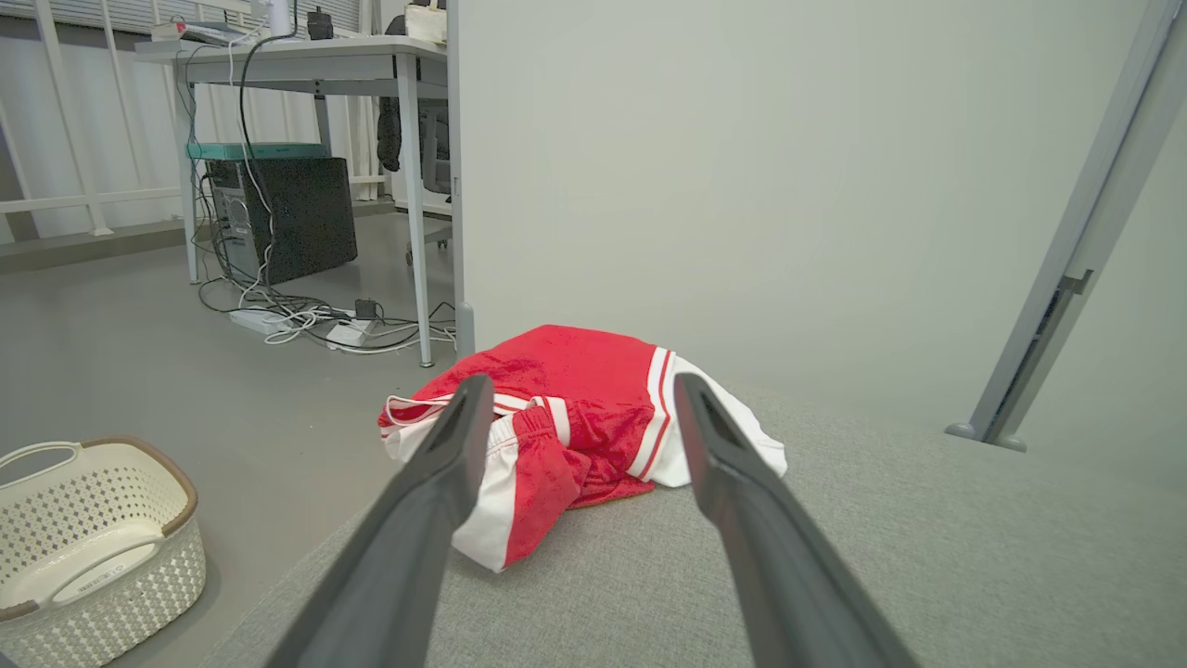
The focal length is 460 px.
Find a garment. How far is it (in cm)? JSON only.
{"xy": [575, 428], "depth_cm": 28.4}
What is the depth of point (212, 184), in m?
1.494
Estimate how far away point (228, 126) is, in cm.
191.3
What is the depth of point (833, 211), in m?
0.664
